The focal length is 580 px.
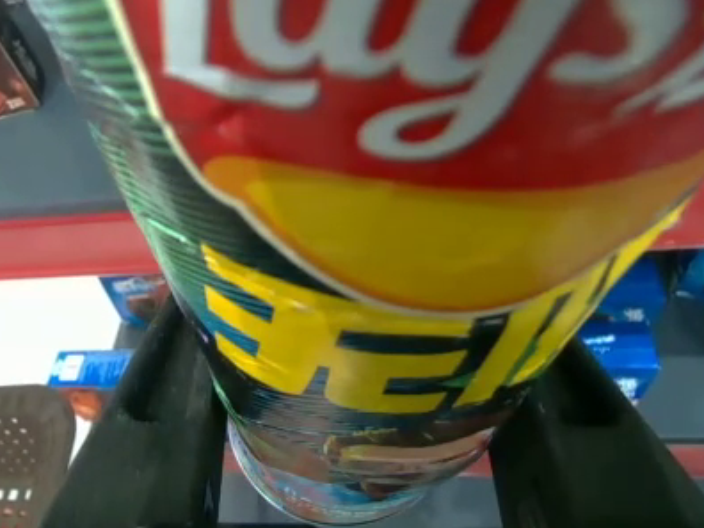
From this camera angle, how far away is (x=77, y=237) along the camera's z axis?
32.9 cm

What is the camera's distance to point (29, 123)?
0.36 m

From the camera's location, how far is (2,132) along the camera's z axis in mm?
360

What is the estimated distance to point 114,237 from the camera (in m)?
0.33

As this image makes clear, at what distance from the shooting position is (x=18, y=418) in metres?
0.32

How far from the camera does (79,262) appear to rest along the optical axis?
33.9 centimetres

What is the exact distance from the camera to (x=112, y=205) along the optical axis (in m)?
0.32

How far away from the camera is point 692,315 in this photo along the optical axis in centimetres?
64.9

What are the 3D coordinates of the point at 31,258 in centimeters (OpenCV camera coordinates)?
(-19.8, -0.4, 33.9)

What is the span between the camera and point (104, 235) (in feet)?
1.07
